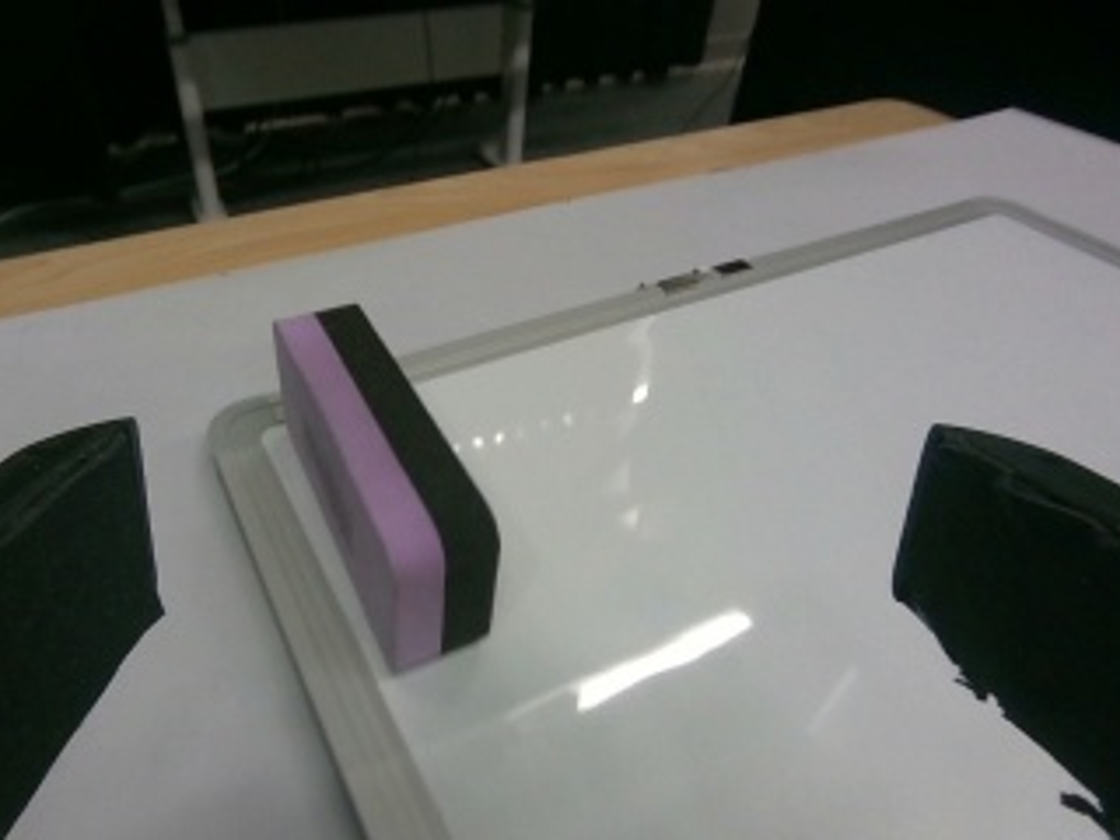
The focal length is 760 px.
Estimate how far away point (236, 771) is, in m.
0.191
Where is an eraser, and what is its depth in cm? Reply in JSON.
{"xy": [404, 502], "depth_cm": 18.2}
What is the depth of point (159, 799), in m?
0.185
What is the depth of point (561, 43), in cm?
237.8
